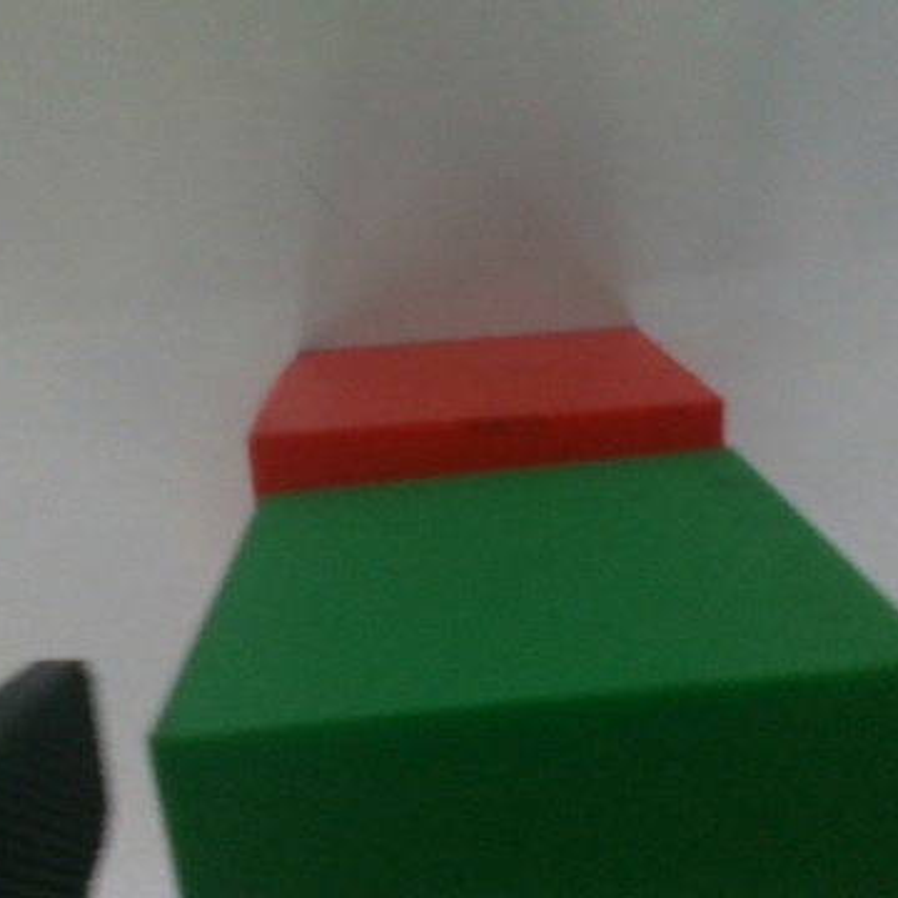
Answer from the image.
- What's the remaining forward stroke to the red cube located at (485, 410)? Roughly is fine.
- 1 in
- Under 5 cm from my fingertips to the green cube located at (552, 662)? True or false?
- true
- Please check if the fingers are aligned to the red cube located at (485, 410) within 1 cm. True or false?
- false
